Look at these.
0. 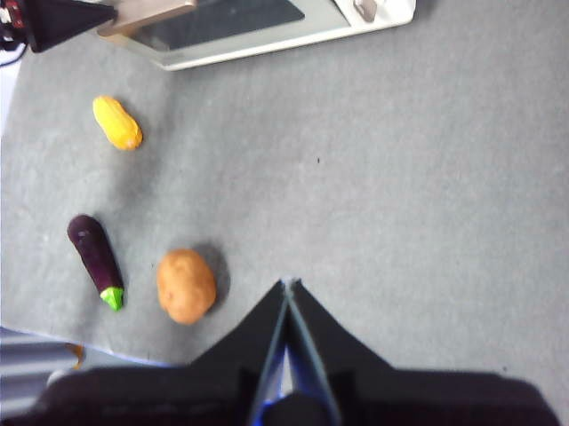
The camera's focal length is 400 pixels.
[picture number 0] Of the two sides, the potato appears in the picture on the left.
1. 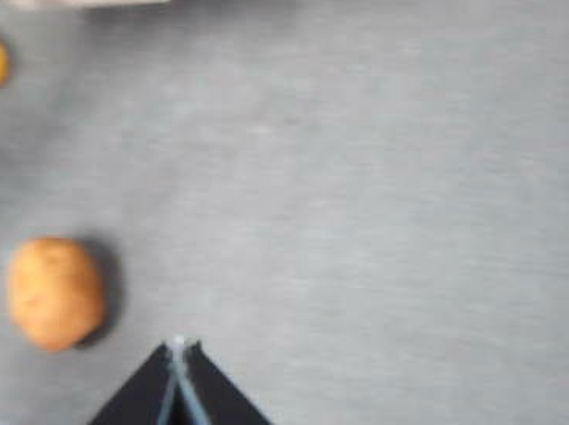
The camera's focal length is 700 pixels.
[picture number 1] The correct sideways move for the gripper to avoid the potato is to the right.
